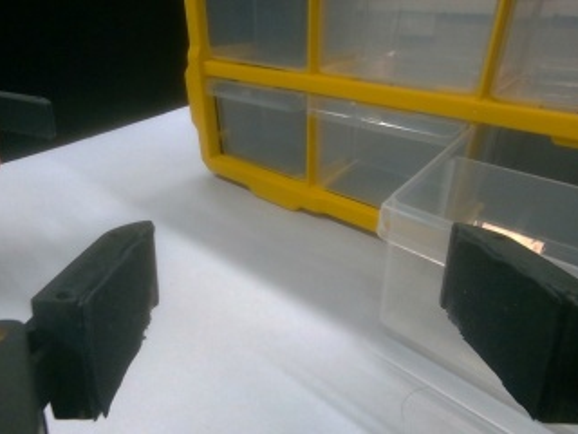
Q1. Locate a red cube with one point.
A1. I don't see a red cube.

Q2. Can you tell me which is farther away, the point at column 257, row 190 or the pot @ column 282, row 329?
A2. I can't answer that: there isn't a pot in the photo.

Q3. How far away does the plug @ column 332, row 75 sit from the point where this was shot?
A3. I don't see the plug anywhere in the frame.

